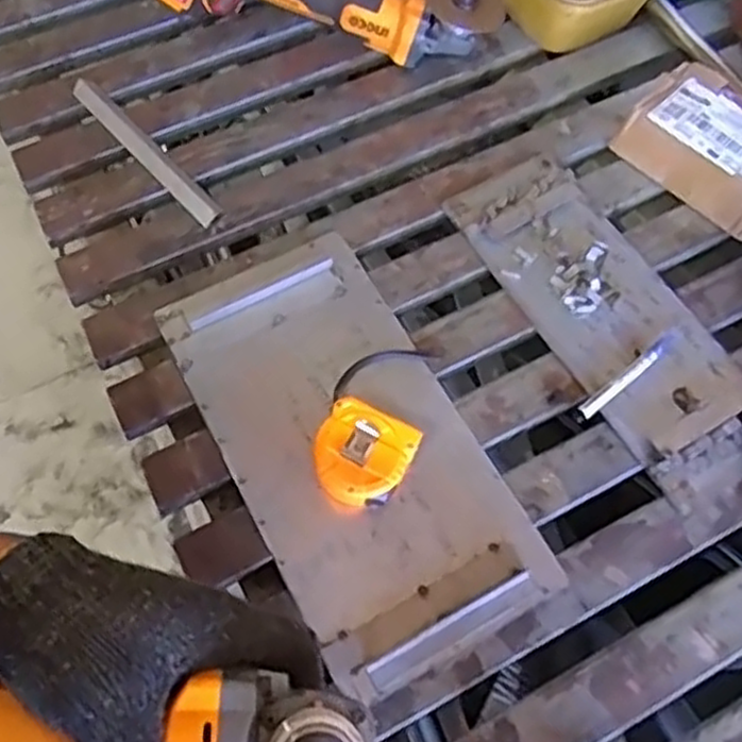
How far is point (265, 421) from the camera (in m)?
0.674
